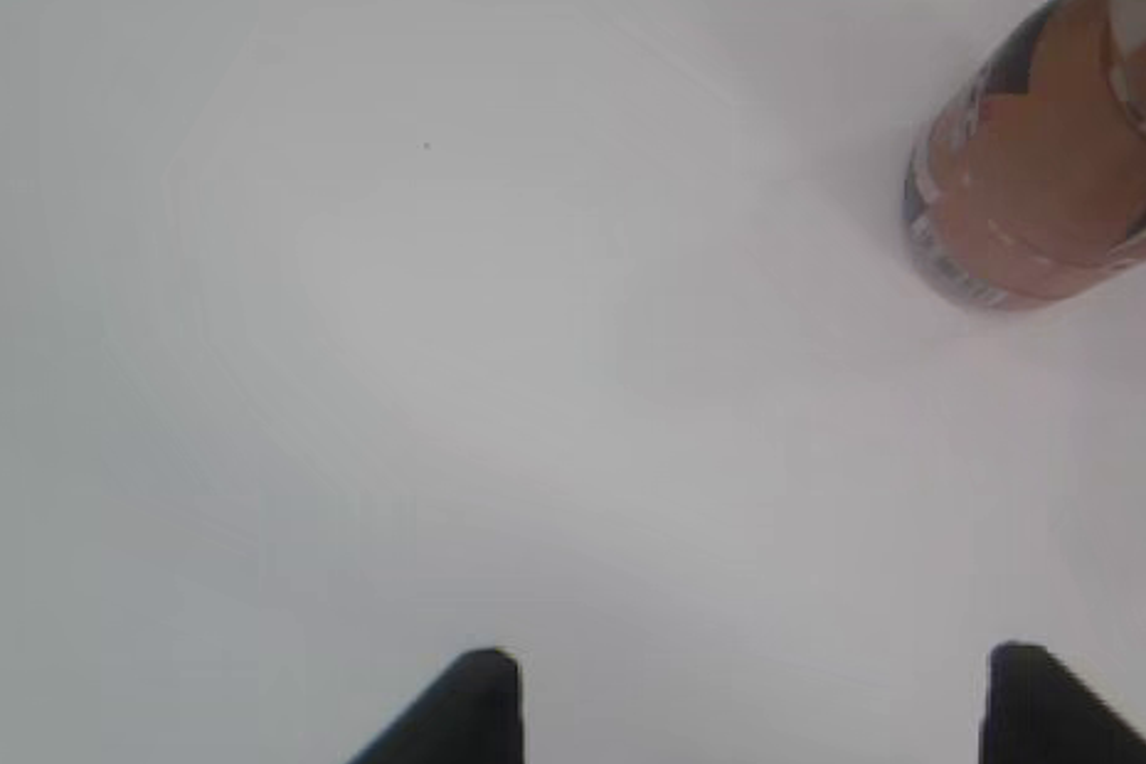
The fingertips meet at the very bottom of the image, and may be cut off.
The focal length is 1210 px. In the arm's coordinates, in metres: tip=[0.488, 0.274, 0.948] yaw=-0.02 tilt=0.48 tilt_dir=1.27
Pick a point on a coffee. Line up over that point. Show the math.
Coffee: pixel (1129, 97)
Going straight down, the gripper lands at: (638, 613)
Error right in the image ≈ 0.076 m
Error up in the image ≈ 0.095 m
Image right, in the arm's axes = (cos(yaw), sin(yaw)) = (cos(-0.02), sin(-0.02)) = (1.000, -0.020)
Image up, in the arm's axes = (-sin(yaw), cos(yaw)) = (0.020, 1.000)
Move = error right × image right + error up × image up = 0.076 × (1.000, -0.020) + 0.095 × (0.020, 1.000) = (0.078, 0.093) m
Target = tip + move = (0.488, 0.274) + (0.078, 0.093) = (0.566, 0.367) m
Length of the move = √(0.078² + 0.093²) = 0.121 m
Lined up before the move (within 0.02 m)? 0.121 ≥ 0.02, so no
